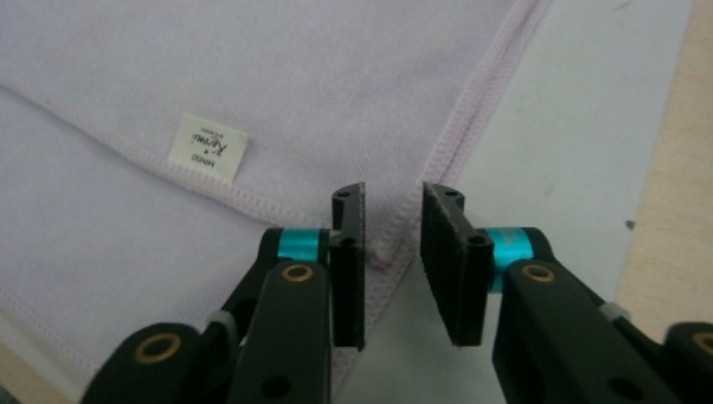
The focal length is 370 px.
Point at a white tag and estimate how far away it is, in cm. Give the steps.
Location: (207, 148)
Endpoints: (200, 172), (217, 122)
Apparent size = √((217 - 200)² + (172 - 122)²) = 53 px
True size ≈ 1.9 cm
Depth = focal length × true size / apparent size = 370 × 1.9 / 53 = 13.3 cm
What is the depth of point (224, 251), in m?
0.109
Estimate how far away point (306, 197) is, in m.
0.114
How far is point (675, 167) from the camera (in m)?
0.134
